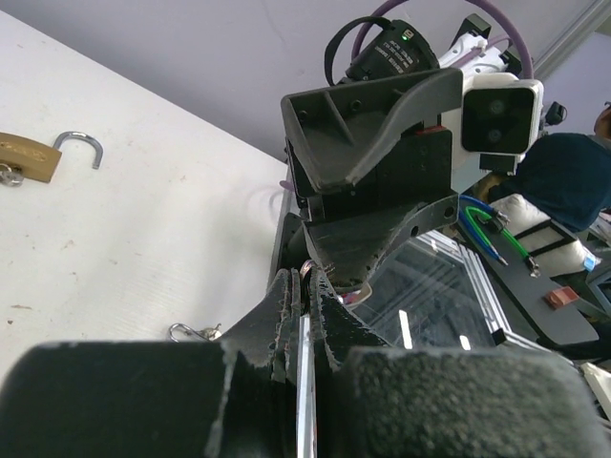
I want to know how far pixel (171,306) is from pixel (117,288). Answer in inches. A rough figure will do. Just the number.
Answer: 2
Is it pixel (578,189) or pixel (171,306) that's farther from the camera?
Answer: pixel (578,189)
does the camera sit more than 20 inches from pixel (431,324)
Answer: yes
the depth at pixel (117,288)? Answer in inches. A rough figure will do. Just the number.
Answer: 16
Which is closer to where the photo was taken from, pixel (339,64) or pixel (328,327)?
Answer: pixel (328,327)
How far away from the viewer does pixel (94,196) sit? Answer in inches. A rough figure will do. Just the number.
Answer: 18
Give me the direct distance from pixel (328,327) to pixel (578,189). Answer in inches. A rough figure will do. Just the number.
Answer: 69
